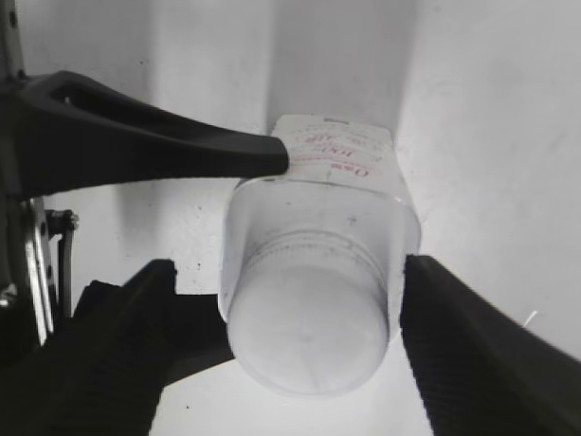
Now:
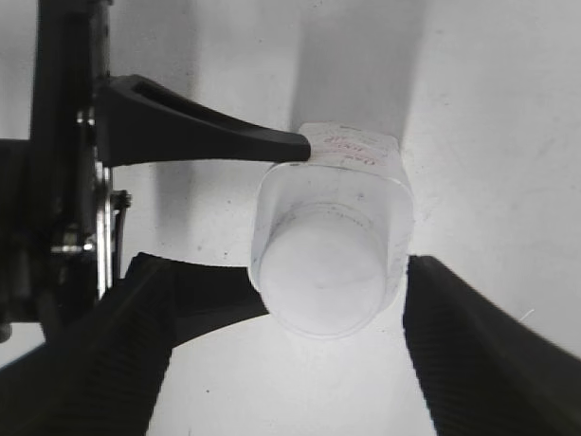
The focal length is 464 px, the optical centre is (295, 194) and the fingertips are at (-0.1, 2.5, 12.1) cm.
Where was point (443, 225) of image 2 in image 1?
[440, 228]
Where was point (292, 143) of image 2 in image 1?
[264, 153]
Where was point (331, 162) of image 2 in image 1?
[315, 175]
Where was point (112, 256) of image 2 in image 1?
[52, 294]
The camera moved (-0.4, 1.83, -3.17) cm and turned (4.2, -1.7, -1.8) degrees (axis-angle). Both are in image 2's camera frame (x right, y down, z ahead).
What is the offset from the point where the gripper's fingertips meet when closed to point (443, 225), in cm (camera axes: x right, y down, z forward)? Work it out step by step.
Match in image 1: (440, 228)
Lens distortion: small
With the camera's turn undone = (440, 228) rotated by (-4.2, 1.7, 1.8) degrees = (455, 268)
Parallax in y = 268 − 225 = 43 px
Pixels from centre = 268 − 194 = 74 px
Depth = (focal length × move down − pixels from centre × move ahead) ÷ parallax = (464 × 1.83 − 74 × (-3.17)) ÷ 43 = (849.12 − (-234.58)) ÷ 43 = 1083.7 ÷ 43 = 25.2 cm
Right of the camera = (x − centre x) × depth ÷ focal length = (443 − 295) × 25.2 ÷ 464 = 8.0 cm
Down from the camera = (y − centre y) × depth ÷ focal length = (225 − 194) × 25.2 ÷ 464 = 1.7 cm
Offset = (right, down, depth) − fingertips = (8.0, 1.7, 25.2) − (-0.1, 2.5, 12.1) = (8.1, -0.8, 13.1) cm
Between the fingers? no
